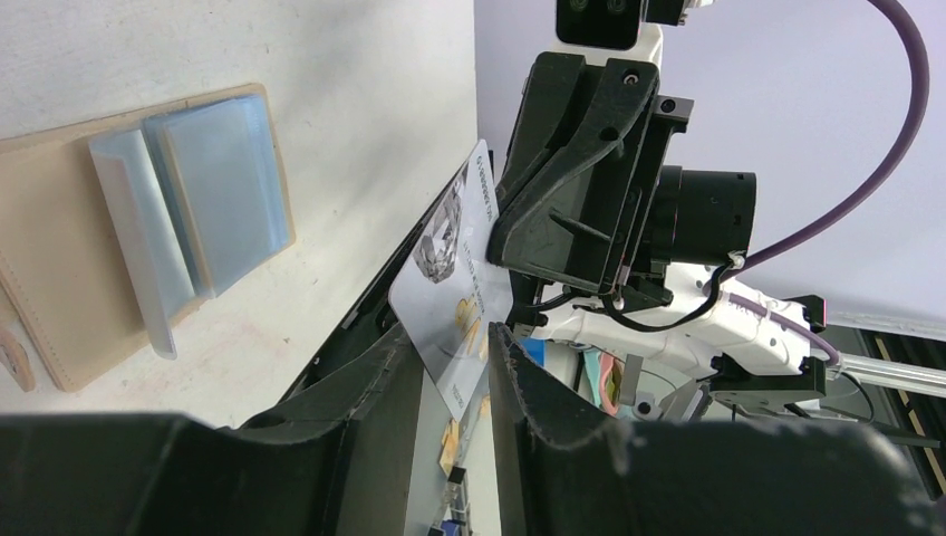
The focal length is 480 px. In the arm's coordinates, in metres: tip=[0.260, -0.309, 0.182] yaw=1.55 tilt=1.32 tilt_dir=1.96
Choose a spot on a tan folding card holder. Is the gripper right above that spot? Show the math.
Tan folding card holder: pixel (64, 273)
Spot straight below the gripper: (52, 258)
Offset right in the picture ≈ 0.002 m
Offset up in the picture ≈ -0.007 m
Picture right, in the arm's axes = (cos(yaw), sin(yaw)) = (cos(1.55), sin(1.55)) = (0.021, 1.000)
Picture up, in the arm's axes = (-sin(yaw), cos(yaw)) = (-1.000, 0.021)
Move = offset right × picture right + offset up × picture up = 0.002 × (0.021, 1.000) + (-0.007) × (-1.000, 0.021) = (0.007, 0.002) m
Target = tip + move = (0.260, -0.309) + (0.007, 0.002) = (0.267, -0.307) m
Distance to move = √(0.007² + 0.002²) = 0.007 m
Lined up (within 0.02 m)? 0.007 < 0.02, so yes
